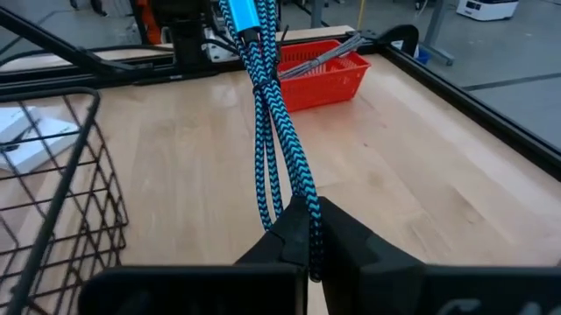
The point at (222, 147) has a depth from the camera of 351 mm.
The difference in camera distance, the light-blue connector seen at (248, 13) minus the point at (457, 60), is -2422 mm.
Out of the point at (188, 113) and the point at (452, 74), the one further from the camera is the point at (452, 74).
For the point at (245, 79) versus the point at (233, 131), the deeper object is the point at (245, 79).
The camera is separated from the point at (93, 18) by 3208 mm.
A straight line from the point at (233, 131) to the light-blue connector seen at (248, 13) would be 267 mm long.
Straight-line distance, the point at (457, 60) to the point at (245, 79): 2733 mm.
